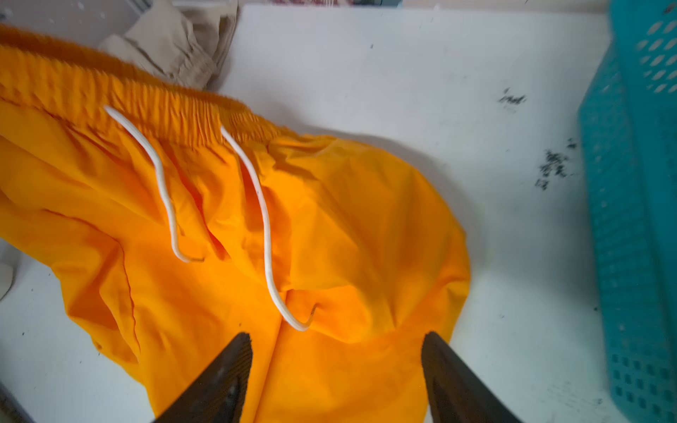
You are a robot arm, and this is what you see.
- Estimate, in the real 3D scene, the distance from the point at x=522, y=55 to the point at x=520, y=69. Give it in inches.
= 0.8
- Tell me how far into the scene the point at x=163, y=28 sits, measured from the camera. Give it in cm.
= 40.1
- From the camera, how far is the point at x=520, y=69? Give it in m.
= 0.302
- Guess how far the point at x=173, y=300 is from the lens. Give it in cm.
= 25.1
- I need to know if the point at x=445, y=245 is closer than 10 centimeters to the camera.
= Nope
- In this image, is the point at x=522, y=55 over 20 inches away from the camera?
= Nope
